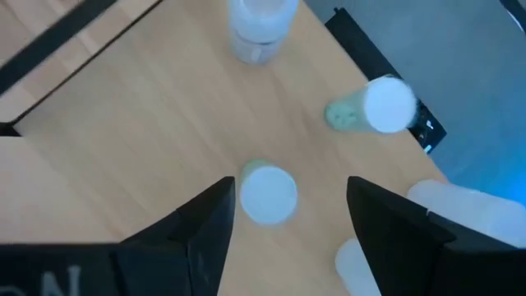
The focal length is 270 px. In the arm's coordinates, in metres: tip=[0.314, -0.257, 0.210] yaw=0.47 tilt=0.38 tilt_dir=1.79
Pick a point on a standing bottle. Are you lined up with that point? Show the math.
Standing bottle: at (268, 194)
Spot straight below the gripper: (283, 188)
Offset right in the image ≈ -0.007 m
Offset up in the image ≈ -0.002 m
Image right, in the arm's axes = (cos(yaw), sin(yaw)) = (cos(0.47), sin(0.47)) = (0.892, 0.453)
Image up, in the arm's axes = (-sin(yaw), cos(yaw)) = (-0.453, 0.892)
Move = offset right * image right + offset up * image up = -0.007 * (0.892, 0.453) + (-0.002) * (-0.453, 0.892) = (-0.005, -0.005) m
New position = tip + move = (0.314, -0.257) + (-0.005, -0.005) = (0.309, -0.262) m
Distance to move = sqrt((-0.005)^2 + (-0.005)^2) = 0.007 m
Lined up (within 0.02 m)? 0.007 < 0.02, so yes
